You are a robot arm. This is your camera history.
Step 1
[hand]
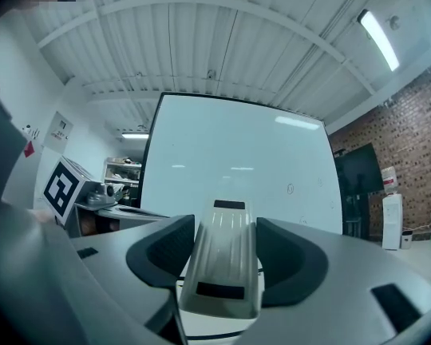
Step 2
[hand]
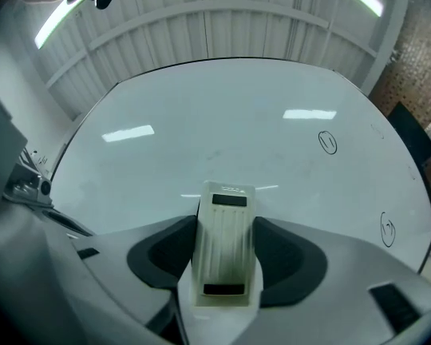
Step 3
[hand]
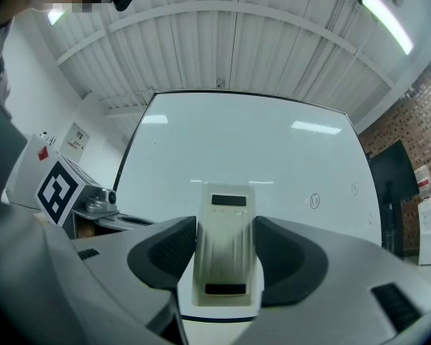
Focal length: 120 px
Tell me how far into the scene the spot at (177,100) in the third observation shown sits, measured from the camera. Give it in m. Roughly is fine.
Around 0.48 metres.
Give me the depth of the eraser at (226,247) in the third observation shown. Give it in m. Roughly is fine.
Around 0.09 metres.
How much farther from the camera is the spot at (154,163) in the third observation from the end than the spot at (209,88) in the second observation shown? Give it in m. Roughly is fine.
0.21 metres.
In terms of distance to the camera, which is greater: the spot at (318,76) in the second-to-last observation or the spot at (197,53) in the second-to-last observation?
The spot at (197,53) in the second-to-last observation.
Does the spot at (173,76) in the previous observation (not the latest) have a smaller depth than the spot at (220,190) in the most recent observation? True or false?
False.
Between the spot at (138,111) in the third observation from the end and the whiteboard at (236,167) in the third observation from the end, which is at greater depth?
The spot at (138,111) in the third observation from the end.
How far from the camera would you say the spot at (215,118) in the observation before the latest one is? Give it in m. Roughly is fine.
Around 0.21 metres.
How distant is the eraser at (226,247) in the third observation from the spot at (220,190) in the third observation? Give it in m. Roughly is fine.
Around 0.05 metres.
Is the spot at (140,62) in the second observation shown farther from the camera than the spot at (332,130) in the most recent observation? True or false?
True.
